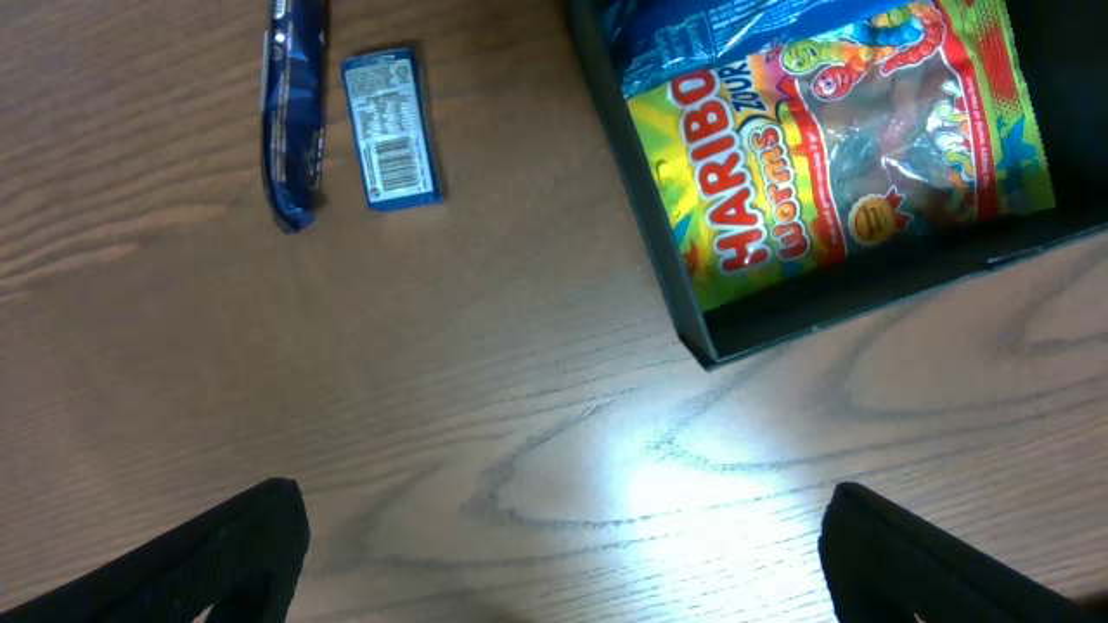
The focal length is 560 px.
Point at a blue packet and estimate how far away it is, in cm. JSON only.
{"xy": [295, 61], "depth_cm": 28.4}
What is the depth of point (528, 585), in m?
0.337
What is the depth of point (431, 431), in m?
0.330
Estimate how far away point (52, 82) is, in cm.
32.1
